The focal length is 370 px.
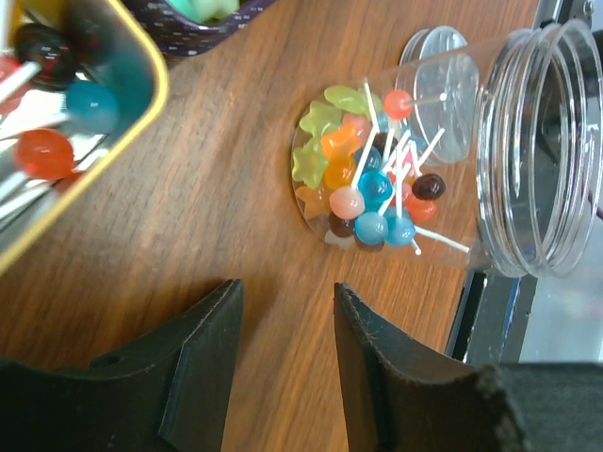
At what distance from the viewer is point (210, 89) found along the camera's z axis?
0.14 meters

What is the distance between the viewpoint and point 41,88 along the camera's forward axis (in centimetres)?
9.7

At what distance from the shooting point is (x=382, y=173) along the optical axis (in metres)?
0.15

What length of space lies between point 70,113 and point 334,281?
5.35 inches

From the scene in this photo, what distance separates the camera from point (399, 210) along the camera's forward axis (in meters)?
0.15

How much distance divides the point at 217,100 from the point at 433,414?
13.1 cm

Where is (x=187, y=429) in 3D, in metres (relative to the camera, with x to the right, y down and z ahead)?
(-0.026, 0.043, 0.078)

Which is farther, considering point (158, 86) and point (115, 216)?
point (115, 216)

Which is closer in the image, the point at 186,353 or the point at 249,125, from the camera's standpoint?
the point at 186,353

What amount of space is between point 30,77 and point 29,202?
0.107 ft

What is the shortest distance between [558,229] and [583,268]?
0.50 meters

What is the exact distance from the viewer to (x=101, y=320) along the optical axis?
0.396 ft

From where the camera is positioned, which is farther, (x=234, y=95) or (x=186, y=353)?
(x=234, y=95)

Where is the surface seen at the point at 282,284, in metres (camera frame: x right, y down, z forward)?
(-0.012, 0.026, 0.170)

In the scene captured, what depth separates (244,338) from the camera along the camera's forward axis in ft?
0.52

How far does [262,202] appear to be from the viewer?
6.28 inches

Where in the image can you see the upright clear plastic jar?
[528,151]

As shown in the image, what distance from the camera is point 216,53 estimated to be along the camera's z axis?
14.0 cm
